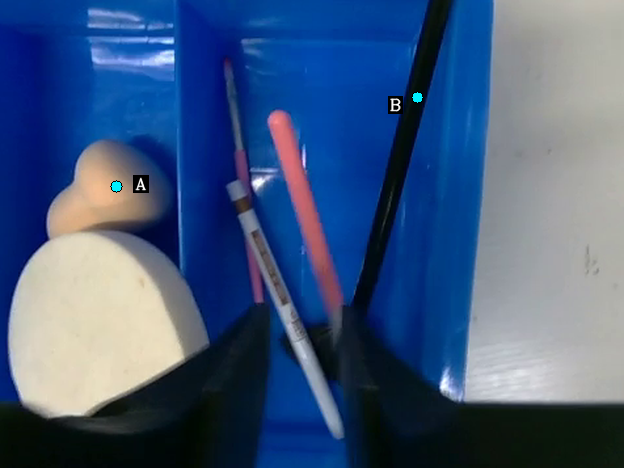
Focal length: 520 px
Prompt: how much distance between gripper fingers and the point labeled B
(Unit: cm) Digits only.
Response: 7.2

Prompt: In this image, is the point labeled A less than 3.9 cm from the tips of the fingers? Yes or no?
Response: no

